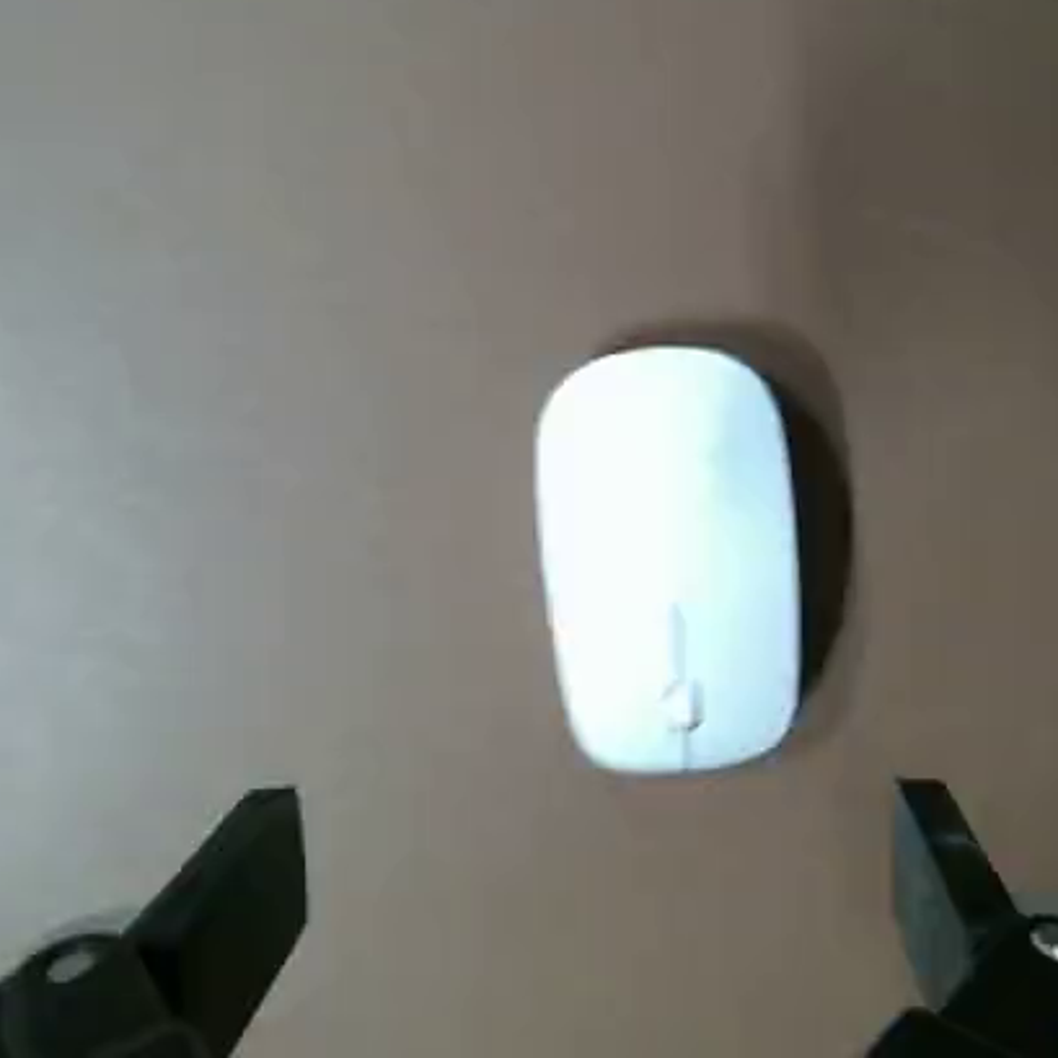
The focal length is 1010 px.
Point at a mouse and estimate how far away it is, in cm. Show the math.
Pixel: (666, 487)
Edges: (542, 566), (798, 552)
Apparent size = sqrt((798 - 542)^2 + (566 - 552)^2) = 256 px
Real size: about 6.1 cm
Depth = focal length * real size / apparent size = 1010 * 6.1 / 256 = 24.1 cm
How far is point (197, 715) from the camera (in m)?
0.263
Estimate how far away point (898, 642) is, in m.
0.267
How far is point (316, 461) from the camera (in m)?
0.244
